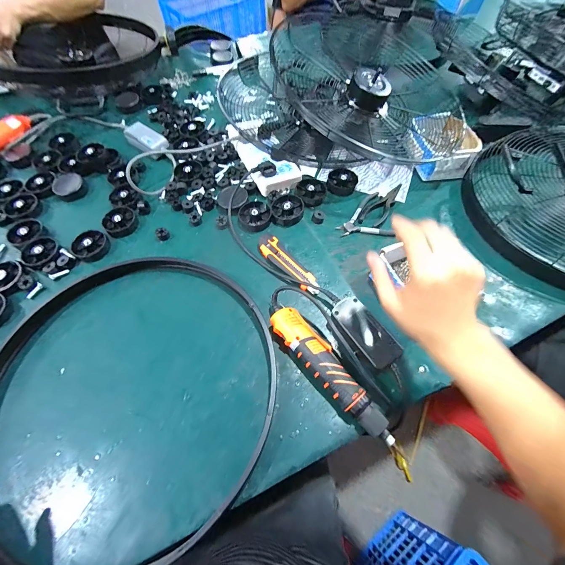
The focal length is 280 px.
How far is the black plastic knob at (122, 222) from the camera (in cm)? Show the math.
Edges: (101, 222), (138, 222)
Actual size across the view ~ 8.0 cm
Size in pixels = 138 - 101 = 37 px
Depth = focal length * actual size / size in pixels = 280 * 8.0 / 37 = 60.5 cm
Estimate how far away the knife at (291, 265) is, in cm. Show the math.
Edges: (260, 238), (316, 294)
Actual size across the view ~ 15.2 cm
Size in pixels = sqrt((316 - 260)**2 + (294 - 238)**2) = 79 px
Depth = focal length * actual size / size in pixels = 280 * 15.2 / 79 = 53.9 cm
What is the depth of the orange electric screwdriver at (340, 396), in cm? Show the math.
Edges: (276, 309), (411, 478)
Actual size across the view ~ 32.4 cm
Size in pixels = sqrt((411 - 276)**2 + (478 - 309)**2) = 216 px
Depth = focal length * actual size / size in pixels = 280 * 32.4 / 216 = 42.0 cm
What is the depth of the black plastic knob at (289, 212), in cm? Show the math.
Edges: (287, 193), (287, 227)
Actual size across the view ~ 7.1 cm
Size in pixels = 227 - 193 = 34 px
Depth = focal length * actual size / size in pixels = 280 * 7.1 / 34 = 58.5 cm
